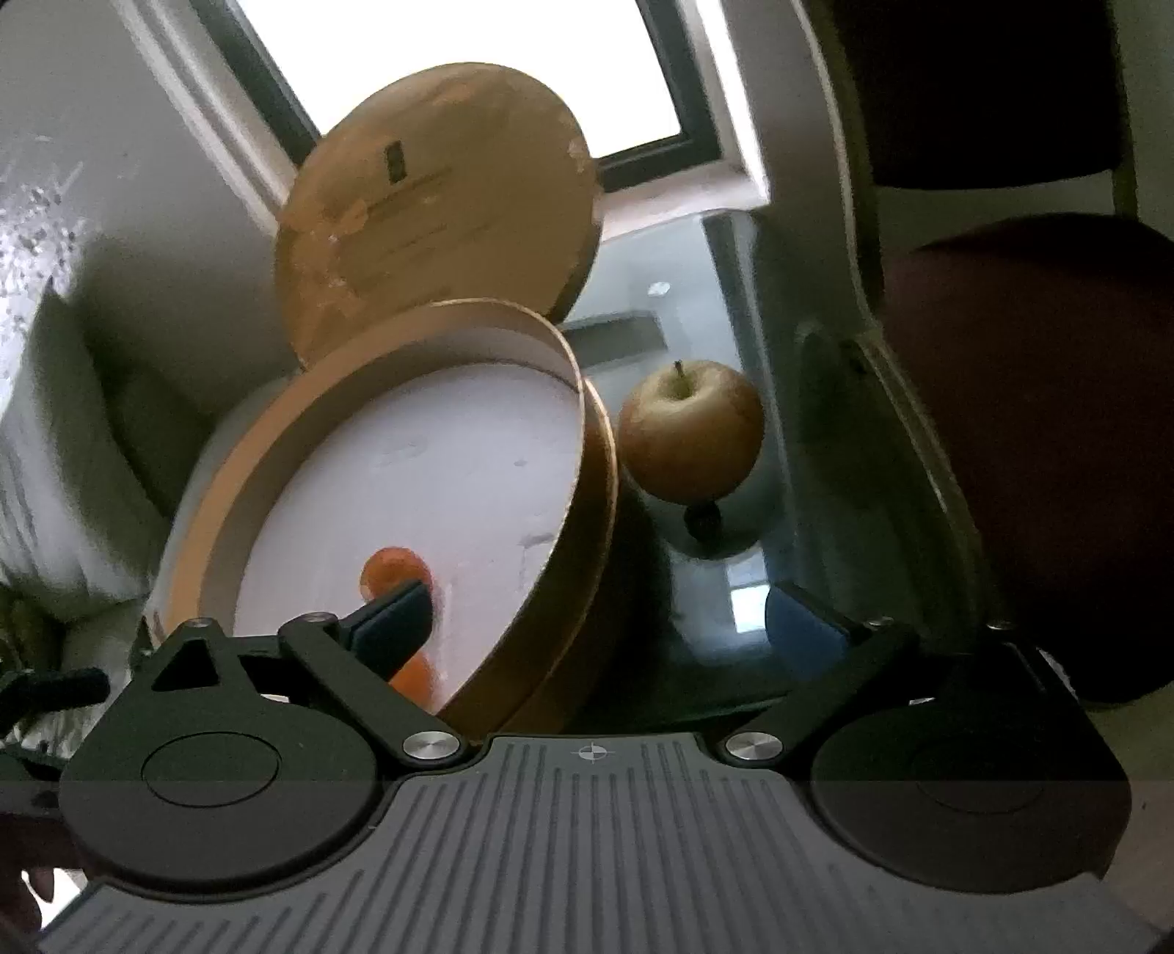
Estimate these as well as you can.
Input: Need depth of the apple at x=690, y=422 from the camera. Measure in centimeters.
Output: 27.4 centimeters
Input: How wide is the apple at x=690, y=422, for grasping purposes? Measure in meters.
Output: 0.078 meters
